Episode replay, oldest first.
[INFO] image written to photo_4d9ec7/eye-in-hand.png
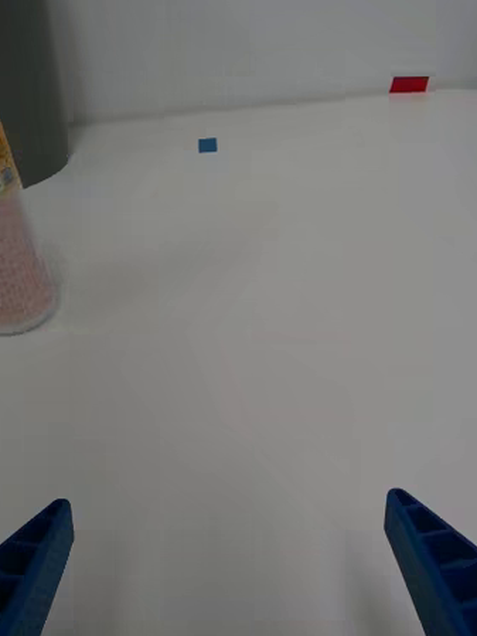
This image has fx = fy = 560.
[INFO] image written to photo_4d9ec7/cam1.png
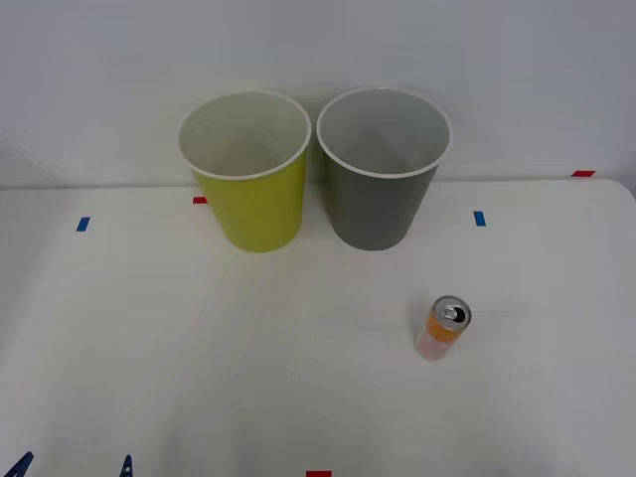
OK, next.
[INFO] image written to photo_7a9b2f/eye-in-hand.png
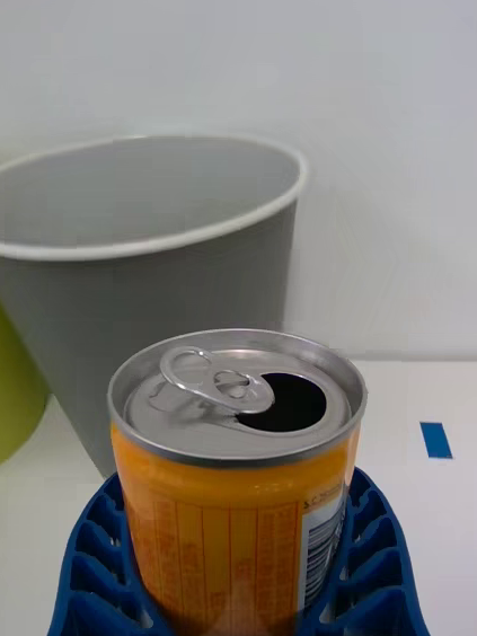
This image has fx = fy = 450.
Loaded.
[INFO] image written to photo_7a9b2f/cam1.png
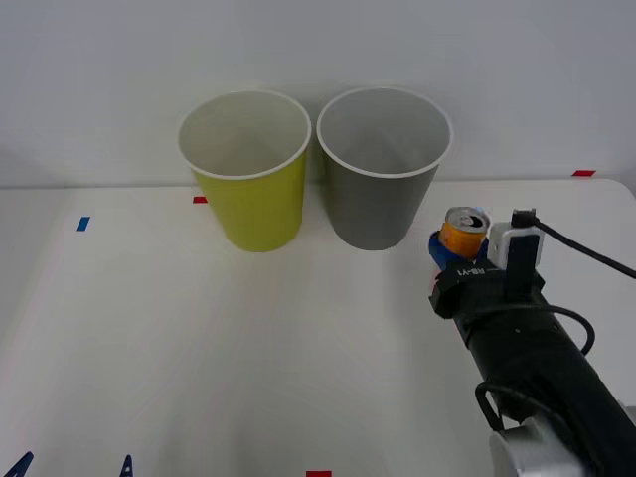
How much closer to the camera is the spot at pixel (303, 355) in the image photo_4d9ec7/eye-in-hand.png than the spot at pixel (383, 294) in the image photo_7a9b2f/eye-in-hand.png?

0.11 metres

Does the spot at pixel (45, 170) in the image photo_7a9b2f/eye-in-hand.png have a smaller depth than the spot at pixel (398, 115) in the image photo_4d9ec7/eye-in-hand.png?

Yes

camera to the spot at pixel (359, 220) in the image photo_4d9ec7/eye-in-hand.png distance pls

0.43 metres

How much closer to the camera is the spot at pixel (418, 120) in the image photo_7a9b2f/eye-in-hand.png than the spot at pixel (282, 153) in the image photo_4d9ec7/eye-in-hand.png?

0.22 metres

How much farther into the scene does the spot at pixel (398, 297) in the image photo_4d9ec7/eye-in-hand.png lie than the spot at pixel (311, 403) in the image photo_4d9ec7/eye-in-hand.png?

0.07 metres

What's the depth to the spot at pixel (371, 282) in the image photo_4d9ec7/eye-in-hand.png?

0.37 metres

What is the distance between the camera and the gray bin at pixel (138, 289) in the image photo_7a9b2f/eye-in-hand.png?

0.20 metres

